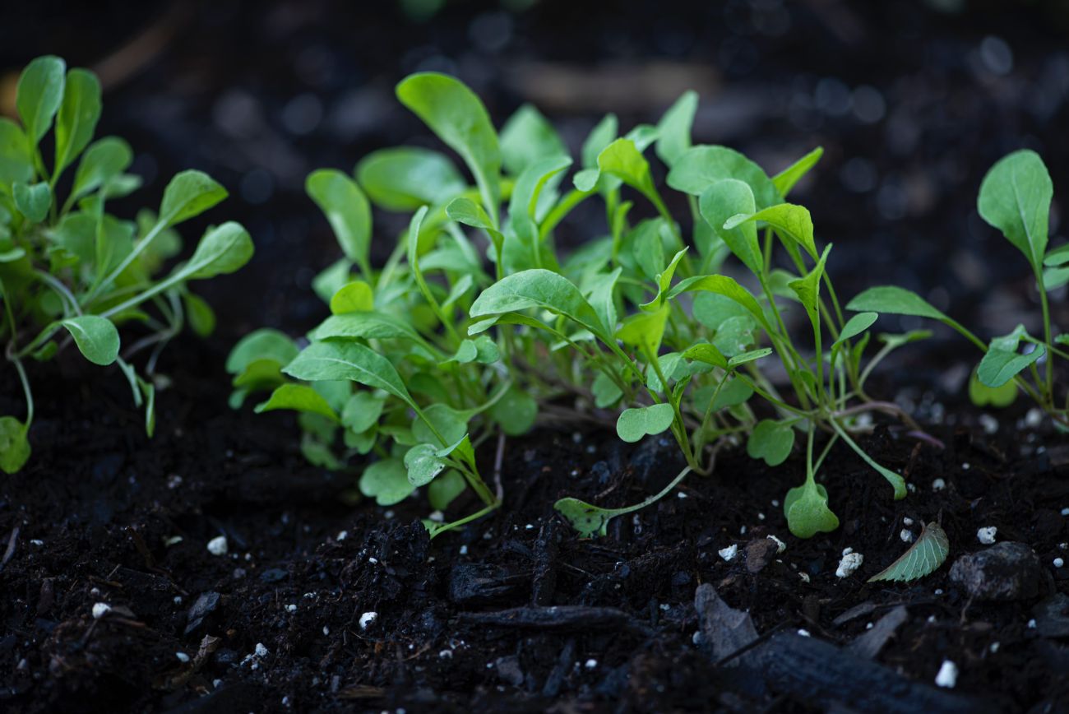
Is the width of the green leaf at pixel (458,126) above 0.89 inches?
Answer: No.
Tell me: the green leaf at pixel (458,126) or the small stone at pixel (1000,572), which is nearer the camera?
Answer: The small stone.
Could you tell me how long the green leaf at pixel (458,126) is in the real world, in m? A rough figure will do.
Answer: 0.03 meters.
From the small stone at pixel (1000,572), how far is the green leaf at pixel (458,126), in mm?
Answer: 130 millimeters.
